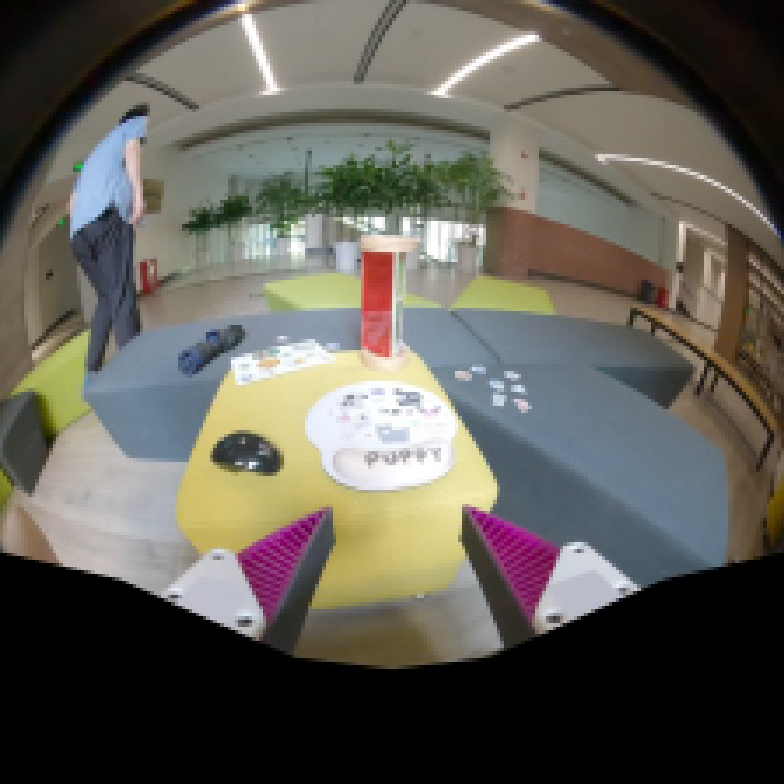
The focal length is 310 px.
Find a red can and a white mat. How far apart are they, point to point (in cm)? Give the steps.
Red can: pixel (379, 299), depth ≈ 53.2 cm
White mat: pixel (379, 432), depth ≈ 42.2 cm
Offset across the image ≈ 22.2 cm
Depth offset = 53.2 − 42.2 = 11.0 cm
Straight-line distance = √(offset across the image² + depth offset²) = √(22.2² + 11.0²) = 24.8 cm
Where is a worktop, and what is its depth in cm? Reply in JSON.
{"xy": [274, 502], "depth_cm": 31.5}
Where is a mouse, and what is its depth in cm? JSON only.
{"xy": [246, 453], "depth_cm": 34.6}
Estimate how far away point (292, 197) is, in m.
4.95
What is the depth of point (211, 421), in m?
0.43
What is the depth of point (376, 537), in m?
0.34
